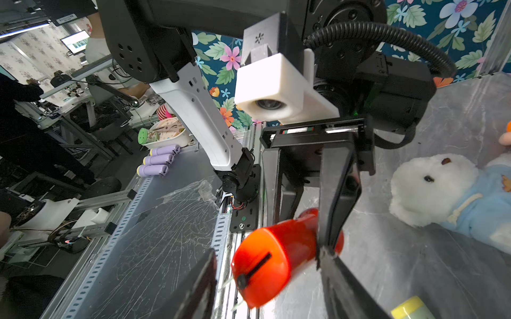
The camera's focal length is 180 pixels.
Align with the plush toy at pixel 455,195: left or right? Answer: right
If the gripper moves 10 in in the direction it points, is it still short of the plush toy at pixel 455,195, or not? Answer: nope
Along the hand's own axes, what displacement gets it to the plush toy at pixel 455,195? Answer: 11.2 in right, 3.3 in down, 6.1 in forward
